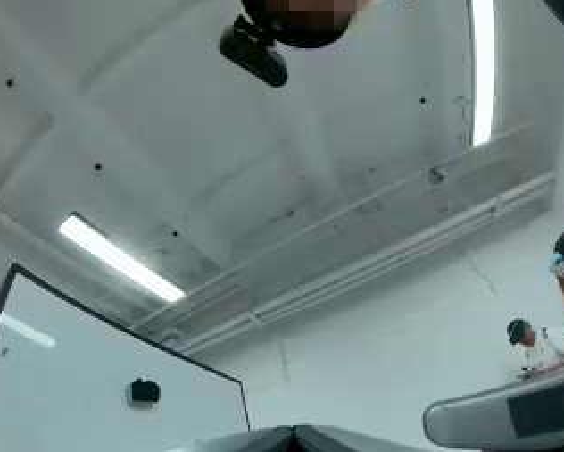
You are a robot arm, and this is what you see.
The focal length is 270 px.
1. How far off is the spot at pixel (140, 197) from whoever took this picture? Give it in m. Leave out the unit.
2.59
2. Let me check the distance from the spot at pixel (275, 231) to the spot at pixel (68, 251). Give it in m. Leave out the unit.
2.47
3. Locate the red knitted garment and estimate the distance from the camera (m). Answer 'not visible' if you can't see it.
not visible
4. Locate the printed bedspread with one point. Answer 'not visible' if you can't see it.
not visible
